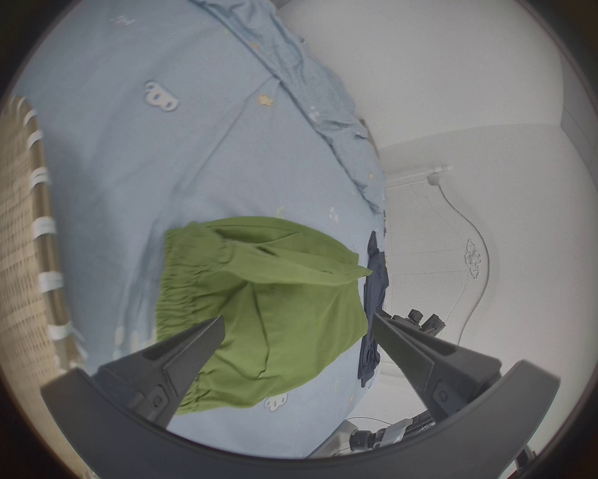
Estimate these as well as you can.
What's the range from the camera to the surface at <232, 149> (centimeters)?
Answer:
19.0 centimeters.
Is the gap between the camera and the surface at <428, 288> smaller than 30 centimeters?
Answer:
No.
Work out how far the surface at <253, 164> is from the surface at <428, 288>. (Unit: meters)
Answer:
1.047 meters.
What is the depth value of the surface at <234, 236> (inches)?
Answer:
6.6 inches.
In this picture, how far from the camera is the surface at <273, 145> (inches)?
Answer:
10.0 inches.
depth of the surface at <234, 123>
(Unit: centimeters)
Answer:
19.2 centimeters.
